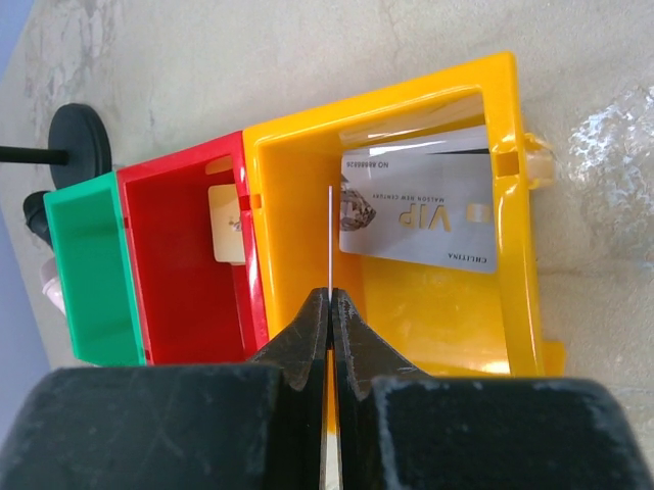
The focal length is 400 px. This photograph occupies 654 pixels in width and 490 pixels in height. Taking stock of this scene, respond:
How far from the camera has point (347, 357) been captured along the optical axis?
0.084m

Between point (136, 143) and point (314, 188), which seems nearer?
point (314, 188)

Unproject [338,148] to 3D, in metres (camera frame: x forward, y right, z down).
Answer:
(0.203, 0.002, -0.052)

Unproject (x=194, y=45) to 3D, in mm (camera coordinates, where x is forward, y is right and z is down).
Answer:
(311, -110, -161)

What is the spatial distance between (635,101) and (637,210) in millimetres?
46

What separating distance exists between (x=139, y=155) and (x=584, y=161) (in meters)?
0.357

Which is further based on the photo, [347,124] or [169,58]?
[169,58]

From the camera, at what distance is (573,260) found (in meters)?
0.186

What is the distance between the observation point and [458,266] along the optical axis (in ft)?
0.626

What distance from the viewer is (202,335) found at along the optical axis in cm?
29.1

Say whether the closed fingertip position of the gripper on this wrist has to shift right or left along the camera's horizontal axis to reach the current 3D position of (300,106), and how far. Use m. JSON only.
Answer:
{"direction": "left", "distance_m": 0.021}

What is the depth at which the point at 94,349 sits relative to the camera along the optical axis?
13.37 inches

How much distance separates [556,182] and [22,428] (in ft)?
0.674

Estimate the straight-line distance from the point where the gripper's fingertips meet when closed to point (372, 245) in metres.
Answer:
0.072

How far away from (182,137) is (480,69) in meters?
0.274

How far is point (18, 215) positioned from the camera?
1.885 ft

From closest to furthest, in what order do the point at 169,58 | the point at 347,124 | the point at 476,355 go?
the point at 347,124
the point at 476,355
the point at 169,58

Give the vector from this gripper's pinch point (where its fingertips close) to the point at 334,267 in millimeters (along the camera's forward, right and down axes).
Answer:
(77, 1, -9)

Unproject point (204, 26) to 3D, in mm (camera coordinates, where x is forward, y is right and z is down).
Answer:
(301, -99, -171)

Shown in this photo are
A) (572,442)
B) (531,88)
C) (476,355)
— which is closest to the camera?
(572,442)

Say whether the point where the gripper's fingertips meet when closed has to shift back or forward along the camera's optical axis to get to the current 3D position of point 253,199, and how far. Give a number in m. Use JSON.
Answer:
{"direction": "forward", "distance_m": 0.039}

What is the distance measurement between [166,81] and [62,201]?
12.8 centimetres

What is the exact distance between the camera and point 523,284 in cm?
12.9

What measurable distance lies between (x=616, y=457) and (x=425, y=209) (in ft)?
0.564

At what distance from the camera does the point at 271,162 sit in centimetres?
18.7

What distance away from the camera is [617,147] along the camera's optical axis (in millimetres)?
171

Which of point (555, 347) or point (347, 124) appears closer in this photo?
point (347, 124)
